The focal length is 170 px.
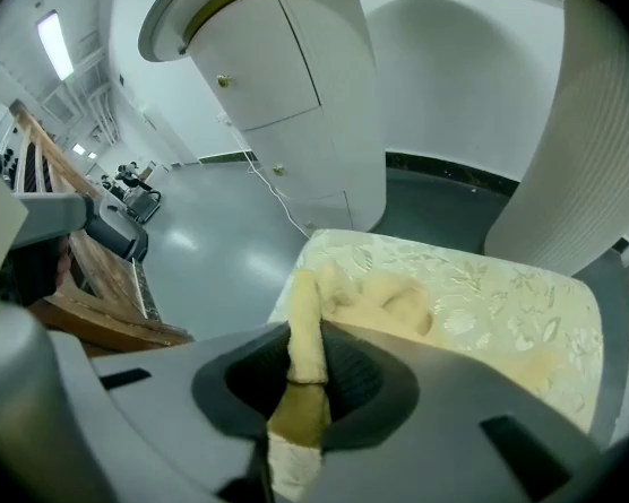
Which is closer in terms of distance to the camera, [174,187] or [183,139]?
[183,139]

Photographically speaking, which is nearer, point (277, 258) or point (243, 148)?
point (277, 258)

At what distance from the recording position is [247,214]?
3.248 ft

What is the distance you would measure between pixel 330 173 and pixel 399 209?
0.423 m

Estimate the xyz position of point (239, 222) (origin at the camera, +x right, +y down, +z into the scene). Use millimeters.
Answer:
(-460, -177, 980)

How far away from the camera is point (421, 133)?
0.558 m

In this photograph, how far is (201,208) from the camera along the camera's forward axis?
1.257 m

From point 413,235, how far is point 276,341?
25.46 inches

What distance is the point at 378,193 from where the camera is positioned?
1.702 feet

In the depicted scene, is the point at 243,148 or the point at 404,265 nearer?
the point at 404,265

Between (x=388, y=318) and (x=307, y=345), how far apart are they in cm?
5.8

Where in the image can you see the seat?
[500, 315]

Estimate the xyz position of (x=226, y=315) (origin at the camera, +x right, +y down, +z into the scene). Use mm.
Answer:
(-386, 291, 687)

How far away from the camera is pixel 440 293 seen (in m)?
0.111

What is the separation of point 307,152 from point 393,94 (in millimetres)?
533

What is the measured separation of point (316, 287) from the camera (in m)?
0.114

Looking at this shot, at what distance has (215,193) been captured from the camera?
130.4 centimetres

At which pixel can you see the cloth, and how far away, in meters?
(307, 332), 0.098 meters

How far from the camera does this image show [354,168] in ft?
1.275
